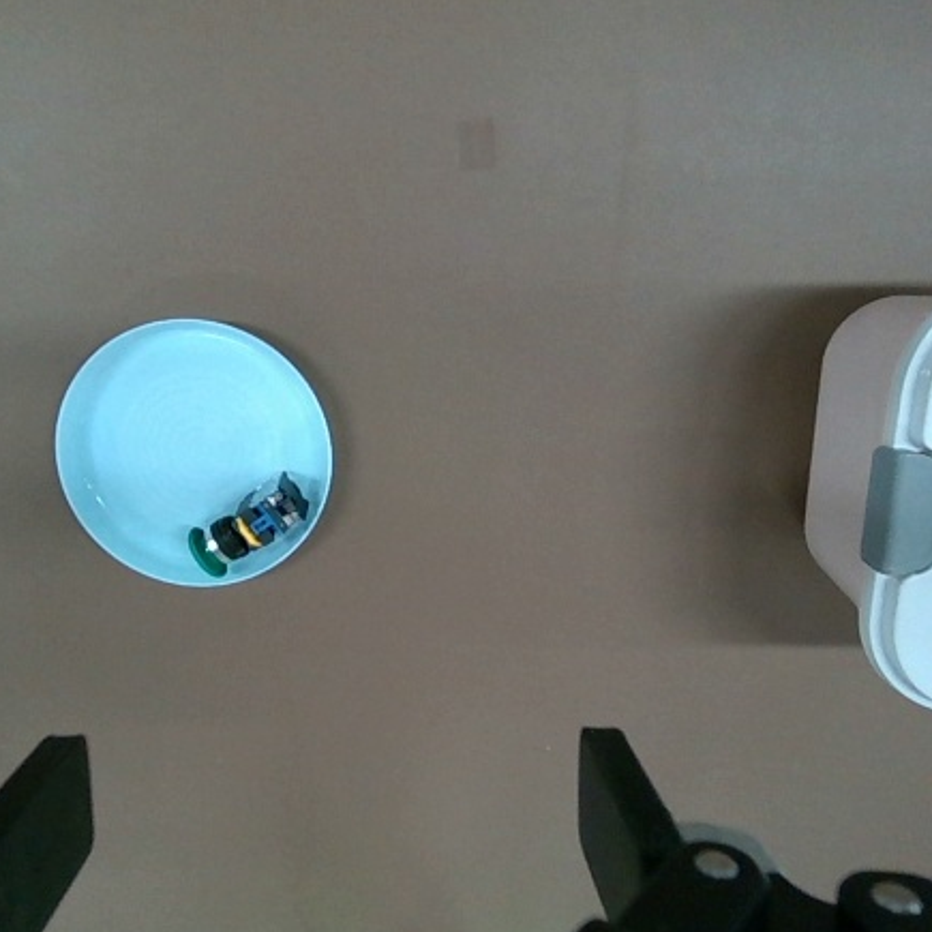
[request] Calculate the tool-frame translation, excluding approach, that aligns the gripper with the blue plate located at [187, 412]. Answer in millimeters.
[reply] It's 129 mm to the left and 41 mm up in the gripper's frame.
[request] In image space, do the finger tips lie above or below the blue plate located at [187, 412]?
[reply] In the image, the finger tips are below the blue plate located at [187, 412].
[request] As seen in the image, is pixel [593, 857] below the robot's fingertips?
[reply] Yes.
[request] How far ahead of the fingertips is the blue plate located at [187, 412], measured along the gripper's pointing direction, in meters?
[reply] 0.401 m or so.
